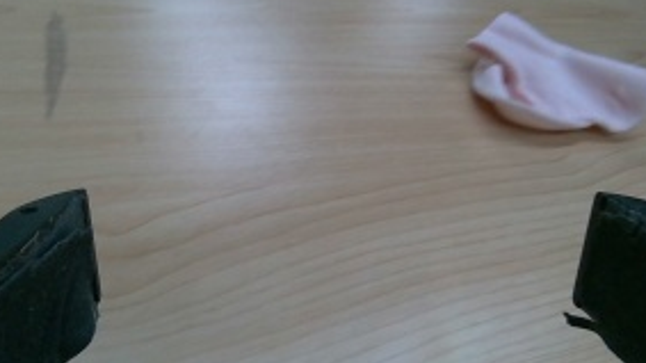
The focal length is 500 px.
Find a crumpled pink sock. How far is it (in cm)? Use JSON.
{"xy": [560, 83], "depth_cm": 26.8}
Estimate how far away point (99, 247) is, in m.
0.164
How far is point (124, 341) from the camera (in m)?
0.144
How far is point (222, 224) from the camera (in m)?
0.180
